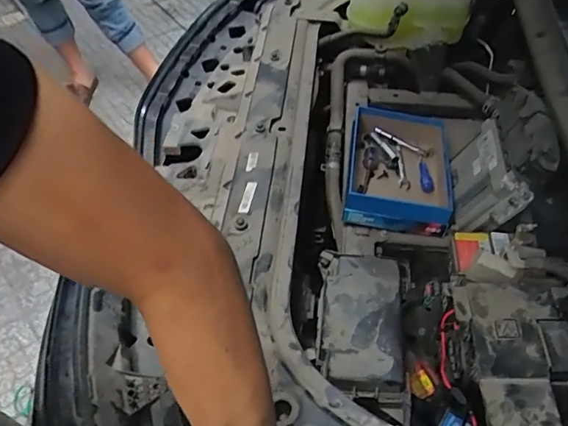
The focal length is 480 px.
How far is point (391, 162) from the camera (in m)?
0.806
